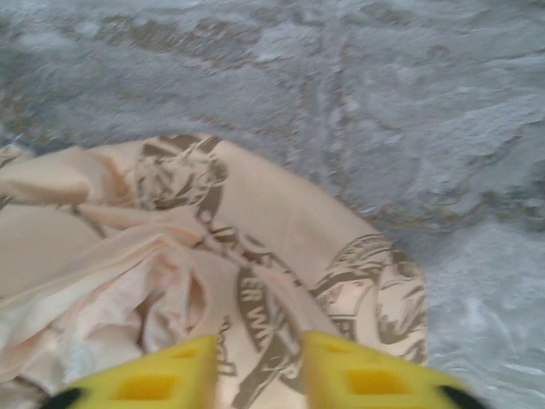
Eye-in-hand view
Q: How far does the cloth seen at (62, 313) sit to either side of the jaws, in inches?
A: Something like 2.9 in left.
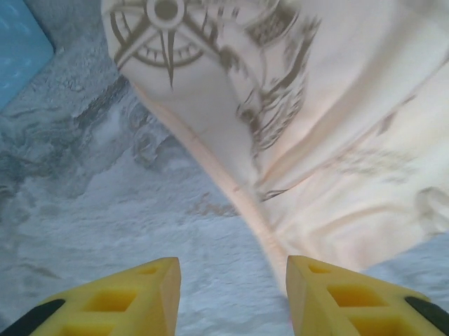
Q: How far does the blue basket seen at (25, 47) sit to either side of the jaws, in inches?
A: Something like 5.6 in left.
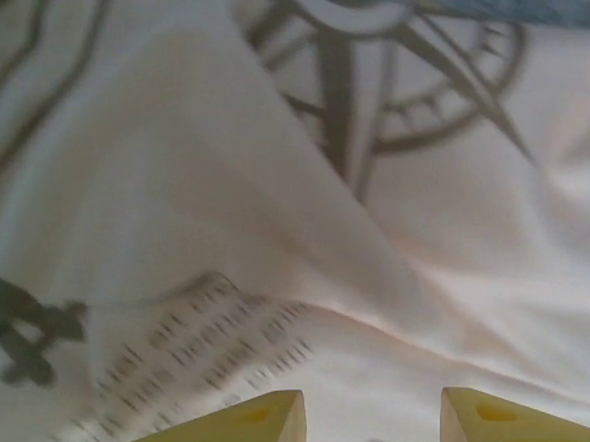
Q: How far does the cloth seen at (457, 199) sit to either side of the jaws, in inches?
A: Something like 0.8 in right.
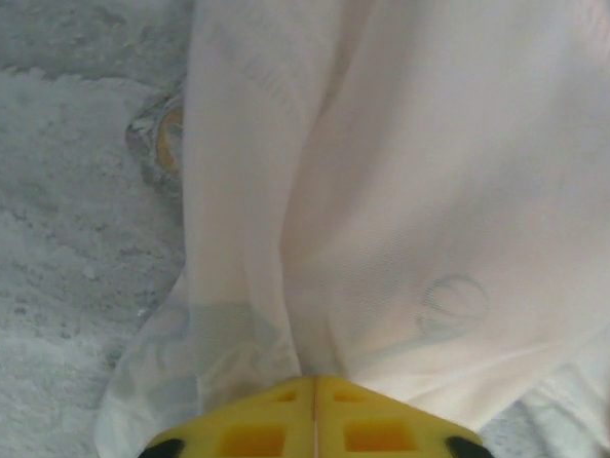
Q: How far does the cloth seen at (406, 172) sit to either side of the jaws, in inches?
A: Something like 0.9 in right.
